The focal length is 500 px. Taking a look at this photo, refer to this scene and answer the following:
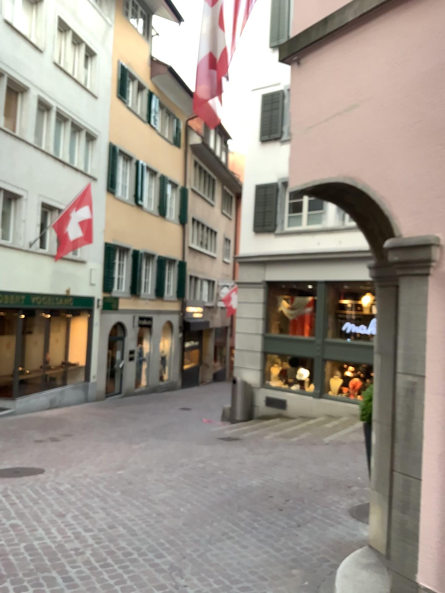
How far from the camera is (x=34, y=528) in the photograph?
4.31 m

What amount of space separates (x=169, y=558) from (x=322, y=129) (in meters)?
3.31

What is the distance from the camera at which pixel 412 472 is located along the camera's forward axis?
253 cm

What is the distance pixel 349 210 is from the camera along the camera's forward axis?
352 cm

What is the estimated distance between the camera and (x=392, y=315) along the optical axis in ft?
12.0

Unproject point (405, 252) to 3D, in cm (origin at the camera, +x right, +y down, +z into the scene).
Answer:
(96, -22, 264)

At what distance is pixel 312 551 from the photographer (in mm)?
4051

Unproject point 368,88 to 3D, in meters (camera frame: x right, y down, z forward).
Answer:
(0.85, -1.21, 2.93)

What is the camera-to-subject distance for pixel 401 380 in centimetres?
268

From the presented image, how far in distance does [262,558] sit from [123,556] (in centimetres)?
107

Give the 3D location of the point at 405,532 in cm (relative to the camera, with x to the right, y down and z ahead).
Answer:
(93, 122, 256)

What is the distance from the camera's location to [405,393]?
2.63m

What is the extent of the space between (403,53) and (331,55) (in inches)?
23.1

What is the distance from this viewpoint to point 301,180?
3.31 m

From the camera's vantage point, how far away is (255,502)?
499 centimetres
